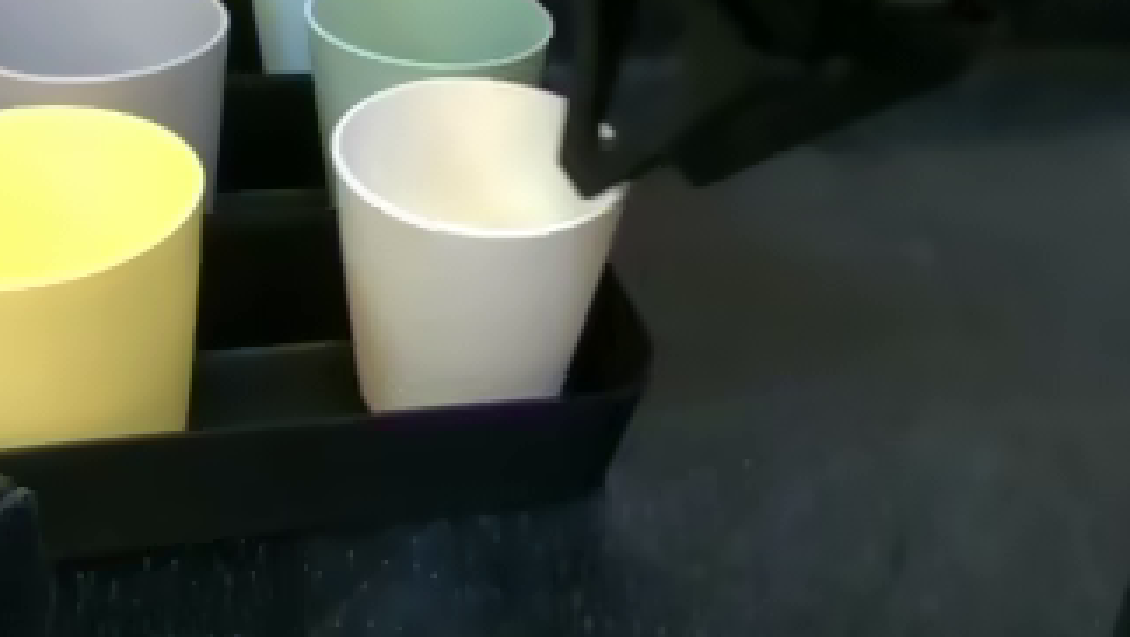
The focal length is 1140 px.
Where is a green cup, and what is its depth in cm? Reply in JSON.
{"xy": [428, 36], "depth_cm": 38.6}
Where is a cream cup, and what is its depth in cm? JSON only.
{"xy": [463, 274], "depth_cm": 26.3}
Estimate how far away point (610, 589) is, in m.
0.286
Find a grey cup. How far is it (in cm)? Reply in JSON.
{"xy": [89, 47], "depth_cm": 34.7}
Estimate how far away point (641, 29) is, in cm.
23.3
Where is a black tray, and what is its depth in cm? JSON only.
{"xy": [306, 463], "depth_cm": 27.4}
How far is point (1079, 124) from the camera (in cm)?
57.2
